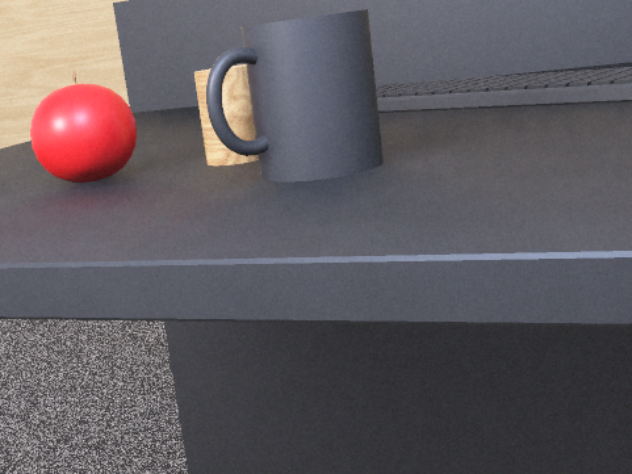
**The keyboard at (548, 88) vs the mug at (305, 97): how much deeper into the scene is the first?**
24.0 centimeters

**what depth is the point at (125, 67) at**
135.3 centimeters

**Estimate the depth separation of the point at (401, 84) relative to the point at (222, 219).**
52.3 centimeters

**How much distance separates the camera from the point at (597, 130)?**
64.4 centimeters

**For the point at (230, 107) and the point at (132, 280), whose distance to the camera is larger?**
The point at (230, 107)

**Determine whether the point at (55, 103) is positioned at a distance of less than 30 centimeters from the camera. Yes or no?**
No

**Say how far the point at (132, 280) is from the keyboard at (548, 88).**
50.3 centimeters

